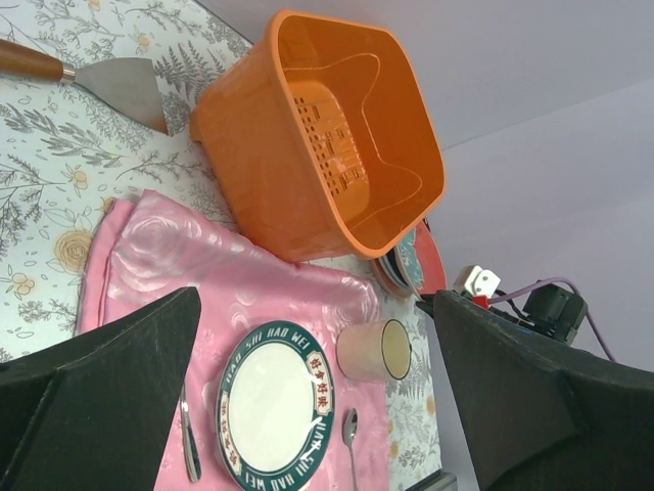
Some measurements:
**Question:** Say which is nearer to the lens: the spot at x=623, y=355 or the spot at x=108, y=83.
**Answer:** Between the spot at x=623, y=355 and the spot at x=108, y=83, the lens is nearest to the spot at x=108, y=83.

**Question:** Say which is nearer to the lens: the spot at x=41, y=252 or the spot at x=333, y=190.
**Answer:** Between the spot at x=41, y=252 and the spot at x=333, y=190, the lens is nearest to the spot at x=41, y=252.

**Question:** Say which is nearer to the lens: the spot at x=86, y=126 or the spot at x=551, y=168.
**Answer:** Between the spot at x=86, y=126 and the spot at x=551, y=168, the lens is nearest to the spot at x=86, y=126.

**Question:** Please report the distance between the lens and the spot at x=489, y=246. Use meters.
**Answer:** In camera coordinates, the spot at x=489, y=246 has a depth of 0.884 m.

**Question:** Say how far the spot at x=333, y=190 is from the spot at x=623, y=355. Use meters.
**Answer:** The distance from the spot at x=333, y=190 to the spot at x=623, y=355 is 0.589 m.

